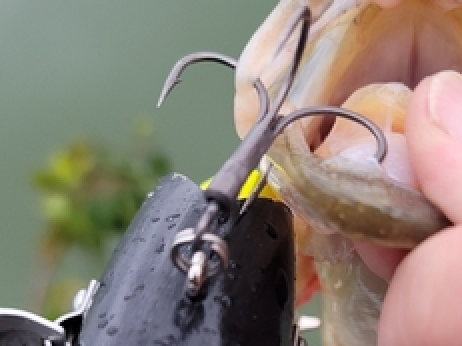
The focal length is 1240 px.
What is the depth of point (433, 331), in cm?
15.5
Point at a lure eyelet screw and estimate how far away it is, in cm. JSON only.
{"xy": [199, 257], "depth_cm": 14.0}
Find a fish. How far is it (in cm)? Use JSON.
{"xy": [375, 75], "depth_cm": 20.4}
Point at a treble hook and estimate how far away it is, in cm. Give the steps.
Pixel: (247, 153)
Opposite edges: (189, 291), (311, 15)
Size in pixels = sqrt((311 - 189)**2 + (291 - 15)**2) = 302 px
True size ~ 3.5 cm
Depth = focal length * true size / size in pixels = 1240 * 3.5 / 302 = 14.4 cm
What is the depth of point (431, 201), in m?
0.16
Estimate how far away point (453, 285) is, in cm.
15.2
